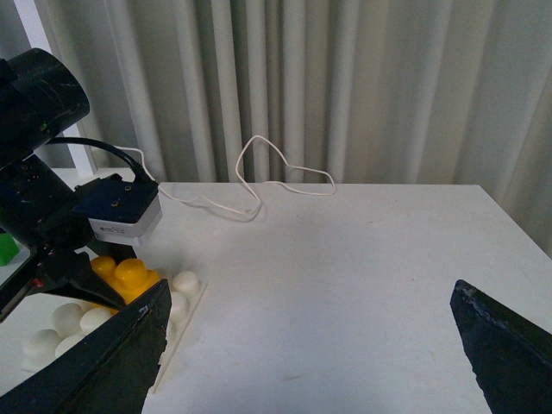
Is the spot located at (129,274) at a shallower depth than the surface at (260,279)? Yes.
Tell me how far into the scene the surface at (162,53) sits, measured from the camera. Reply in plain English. The depth is 21.4 in.
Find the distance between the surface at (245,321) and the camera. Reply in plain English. About 13.3 in.
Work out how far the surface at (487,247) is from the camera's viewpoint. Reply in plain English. 17.2 in.
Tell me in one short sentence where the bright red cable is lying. The cable is white, not red, and it lies along the back of the table.
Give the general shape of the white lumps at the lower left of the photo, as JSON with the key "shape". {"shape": "rounded"}
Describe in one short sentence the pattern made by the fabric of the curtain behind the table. The curtain hangs in vertical folds.
